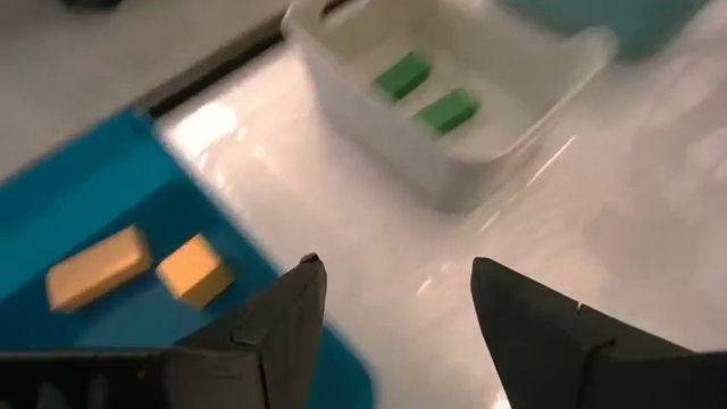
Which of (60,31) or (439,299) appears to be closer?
(439,299)

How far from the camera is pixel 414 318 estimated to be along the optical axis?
0.261 meters

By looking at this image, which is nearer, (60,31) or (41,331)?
(41,331)

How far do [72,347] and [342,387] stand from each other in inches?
8.00

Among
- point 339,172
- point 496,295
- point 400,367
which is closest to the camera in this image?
point 496,295

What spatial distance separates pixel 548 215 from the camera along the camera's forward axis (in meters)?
0.291

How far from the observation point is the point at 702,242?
0.274 metres

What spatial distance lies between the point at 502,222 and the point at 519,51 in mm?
138

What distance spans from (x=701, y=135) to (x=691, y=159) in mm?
30

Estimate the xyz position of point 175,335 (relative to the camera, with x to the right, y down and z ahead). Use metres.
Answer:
(-0.139, 0.093, 0.264)

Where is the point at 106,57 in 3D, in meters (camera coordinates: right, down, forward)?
(-0.290, -0.167, 0.404)

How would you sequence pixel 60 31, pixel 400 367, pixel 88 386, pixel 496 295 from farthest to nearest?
pixel 60 31, pixel 400 367, pixel 496 295, pixel 88 386

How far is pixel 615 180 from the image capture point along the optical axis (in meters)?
0.300

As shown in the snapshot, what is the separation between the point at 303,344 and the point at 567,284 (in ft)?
0.805

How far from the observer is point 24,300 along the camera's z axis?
0.275m

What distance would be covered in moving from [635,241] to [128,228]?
396 millimetres

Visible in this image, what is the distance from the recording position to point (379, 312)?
265 millimetres

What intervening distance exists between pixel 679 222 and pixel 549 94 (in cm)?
14.0

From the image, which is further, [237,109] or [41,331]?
[237,109]

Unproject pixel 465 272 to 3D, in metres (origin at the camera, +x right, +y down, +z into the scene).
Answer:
(0.073, 0.048, 0.275)

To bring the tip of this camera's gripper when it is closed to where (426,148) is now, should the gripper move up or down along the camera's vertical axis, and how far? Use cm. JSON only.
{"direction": "up", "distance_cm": 5.8}

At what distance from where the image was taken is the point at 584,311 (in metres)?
0.071

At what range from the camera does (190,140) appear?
1.122 feet

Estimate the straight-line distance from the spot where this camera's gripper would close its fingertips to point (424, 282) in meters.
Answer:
0.170

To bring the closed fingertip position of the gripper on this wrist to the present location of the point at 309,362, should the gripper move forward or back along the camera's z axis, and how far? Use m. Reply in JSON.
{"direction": "back", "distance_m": 0.021}

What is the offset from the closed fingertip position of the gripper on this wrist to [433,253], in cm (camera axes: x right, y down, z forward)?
(4.1, 1.6, 17.3)

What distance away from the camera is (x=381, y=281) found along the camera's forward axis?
0.275 meters
